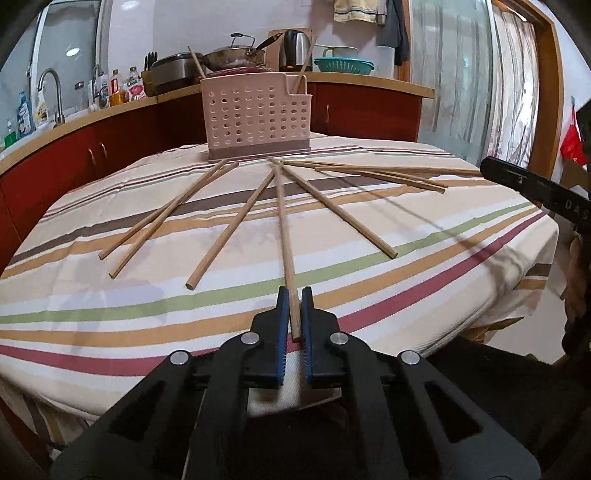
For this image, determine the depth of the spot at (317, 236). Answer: Roughly 18.4 centimeters
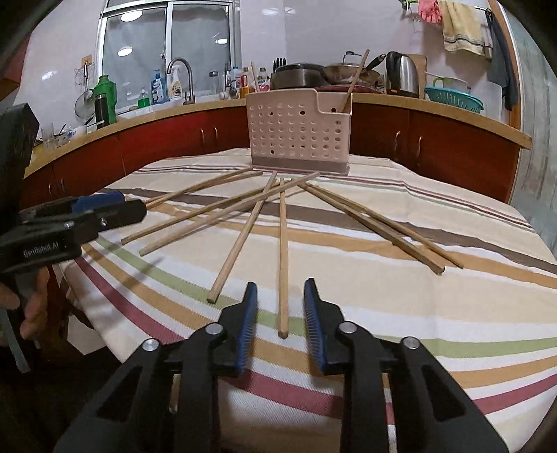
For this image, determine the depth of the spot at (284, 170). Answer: Roughly 36.7 centimeters
